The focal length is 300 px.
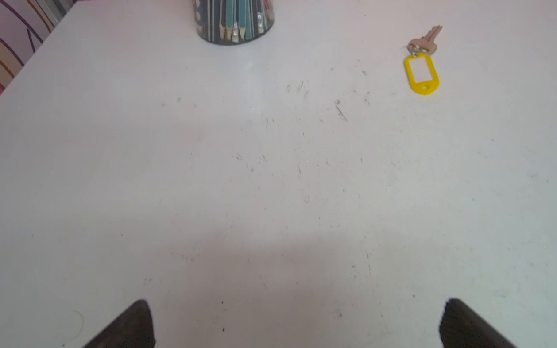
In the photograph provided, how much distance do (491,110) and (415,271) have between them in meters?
0.145

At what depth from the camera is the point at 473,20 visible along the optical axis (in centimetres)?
28.7

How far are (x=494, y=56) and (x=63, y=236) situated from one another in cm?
36.6

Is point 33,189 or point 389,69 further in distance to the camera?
point 389,69

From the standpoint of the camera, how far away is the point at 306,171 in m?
0.208

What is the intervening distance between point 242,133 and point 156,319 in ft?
0.413

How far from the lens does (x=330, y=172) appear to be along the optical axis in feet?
0.675

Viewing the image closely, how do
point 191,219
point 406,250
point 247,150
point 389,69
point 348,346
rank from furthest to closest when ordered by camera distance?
1. point 389,69
2. point 247,150
3. point 191,219
4. point 406,250
5. point 348,346

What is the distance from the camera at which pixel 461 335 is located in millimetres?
85

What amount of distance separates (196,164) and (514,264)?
207 millimetres

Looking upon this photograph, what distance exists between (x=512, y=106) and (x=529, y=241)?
11.0 centimetres

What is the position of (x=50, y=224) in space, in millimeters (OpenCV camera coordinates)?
(-149, 30, 208)

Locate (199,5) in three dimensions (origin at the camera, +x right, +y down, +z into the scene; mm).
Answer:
(-74, -149, 275)

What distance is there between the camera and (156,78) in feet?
0.920

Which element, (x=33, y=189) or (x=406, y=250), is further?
(x=33, y=189)

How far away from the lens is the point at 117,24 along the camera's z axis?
34.0 centimetres

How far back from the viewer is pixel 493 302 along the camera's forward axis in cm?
15.4

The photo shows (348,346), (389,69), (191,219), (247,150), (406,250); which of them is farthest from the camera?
(389,69)

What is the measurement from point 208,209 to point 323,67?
15.8 cm

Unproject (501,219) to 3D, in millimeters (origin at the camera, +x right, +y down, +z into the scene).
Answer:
(137, 26, 176)

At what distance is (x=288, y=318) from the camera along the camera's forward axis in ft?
0.530

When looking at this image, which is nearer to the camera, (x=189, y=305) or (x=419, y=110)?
(x=189, y=305)

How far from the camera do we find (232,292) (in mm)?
172
